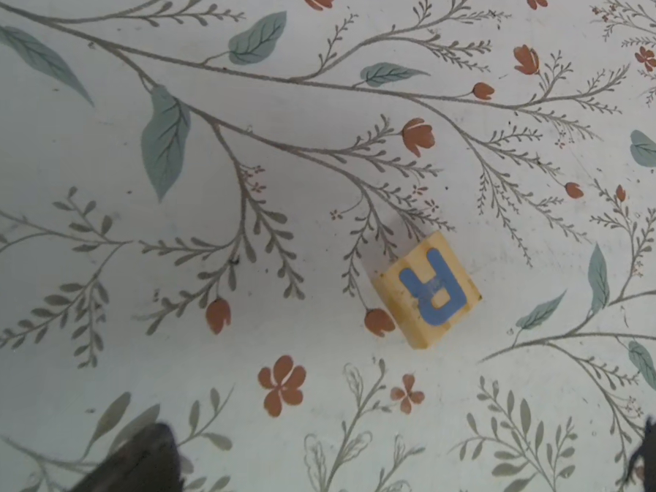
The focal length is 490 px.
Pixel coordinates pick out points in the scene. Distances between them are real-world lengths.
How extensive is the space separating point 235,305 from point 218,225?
2.8cm

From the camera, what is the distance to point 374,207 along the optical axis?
0.655 ft

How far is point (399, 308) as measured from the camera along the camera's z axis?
0.185 m

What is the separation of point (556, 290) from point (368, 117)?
10.8cm

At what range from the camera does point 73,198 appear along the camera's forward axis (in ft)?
0.598

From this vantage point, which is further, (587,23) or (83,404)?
(587,23)

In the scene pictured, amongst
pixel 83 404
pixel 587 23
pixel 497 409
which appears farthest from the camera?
pixel 587 23

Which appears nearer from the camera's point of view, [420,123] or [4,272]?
[4,272]

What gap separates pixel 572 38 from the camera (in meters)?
0.232

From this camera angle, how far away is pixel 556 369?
7.91 inches

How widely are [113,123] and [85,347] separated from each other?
7.1 centimetres

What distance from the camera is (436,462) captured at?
0.188m

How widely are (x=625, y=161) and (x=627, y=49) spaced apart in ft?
0.215

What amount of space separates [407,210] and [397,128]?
0.111 feet

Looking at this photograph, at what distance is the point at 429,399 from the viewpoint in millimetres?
191

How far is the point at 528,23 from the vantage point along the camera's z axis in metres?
0.228

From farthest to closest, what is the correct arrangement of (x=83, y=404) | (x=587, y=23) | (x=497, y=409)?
(x=587, y=23), (x=497, y=409), (x=83, y=404)

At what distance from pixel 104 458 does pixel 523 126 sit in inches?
7.73

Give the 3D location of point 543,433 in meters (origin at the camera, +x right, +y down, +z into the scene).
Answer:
(0.086, 0.070, 0.196)

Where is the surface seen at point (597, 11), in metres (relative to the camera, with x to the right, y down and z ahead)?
(0.149, -0.122, 0.239)

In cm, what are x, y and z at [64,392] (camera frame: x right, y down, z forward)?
(-7.7, 4.0, 17.4)

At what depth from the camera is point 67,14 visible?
0.628ft
